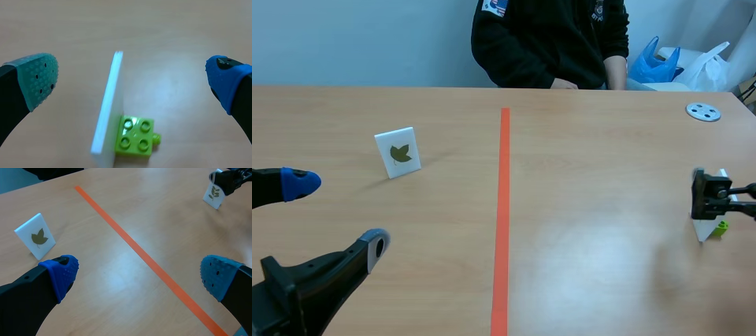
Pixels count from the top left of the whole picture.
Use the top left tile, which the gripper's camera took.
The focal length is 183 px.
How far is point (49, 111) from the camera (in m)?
0.196
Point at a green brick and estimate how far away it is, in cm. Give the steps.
Position in the image: (135, 136)
Opposite edges: (136, 156), (141, 118)
Size in pixels = sqrt((141 - 136)**2 + (156 - 118)**2) = 38 px
Physical size ~ 3.5 cm
Depth = focal length * physical size / size in pixels = 183 * 3.5 / 38 = 16.9 cm
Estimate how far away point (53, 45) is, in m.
0.246
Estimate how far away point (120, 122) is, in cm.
17.2
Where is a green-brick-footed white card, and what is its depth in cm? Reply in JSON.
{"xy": [107, 109], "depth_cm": 10.8}
